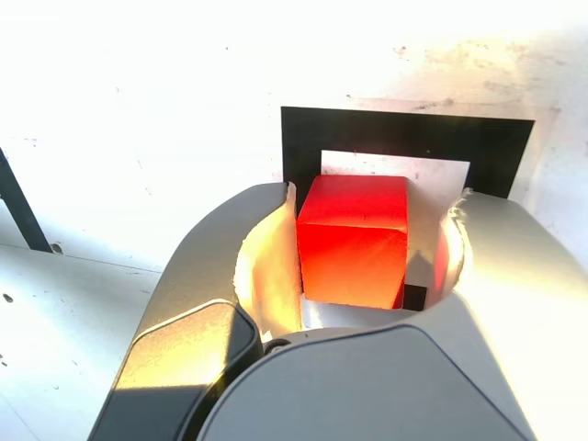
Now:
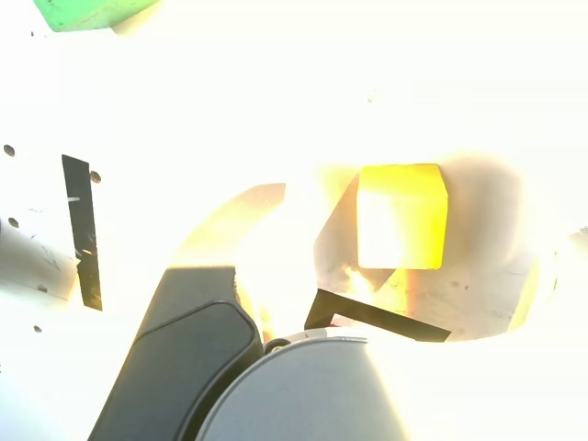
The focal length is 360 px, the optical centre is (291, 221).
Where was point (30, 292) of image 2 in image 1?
out of view
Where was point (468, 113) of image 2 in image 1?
out of view
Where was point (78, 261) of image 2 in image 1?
out of view
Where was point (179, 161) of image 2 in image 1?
out of view
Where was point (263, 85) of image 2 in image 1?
out of view
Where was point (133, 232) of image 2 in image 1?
[24, 104]
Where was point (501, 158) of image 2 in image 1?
out of view
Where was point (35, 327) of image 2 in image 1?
[4, 296]
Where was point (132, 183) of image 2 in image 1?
out of view
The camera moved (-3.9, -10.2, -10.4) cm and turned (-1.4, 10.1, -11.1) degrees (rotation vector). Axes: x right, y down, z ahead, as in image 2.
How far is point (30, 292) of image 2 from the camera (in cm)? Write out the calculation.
Same point in image 1: out of view, so can't triangulate
Depth ≈ 32.6 cm
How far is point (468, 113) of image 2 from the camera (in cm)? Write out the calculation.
Same point in image 1: out of view, so can't triangulate
Depth ≈ 17.4 cm
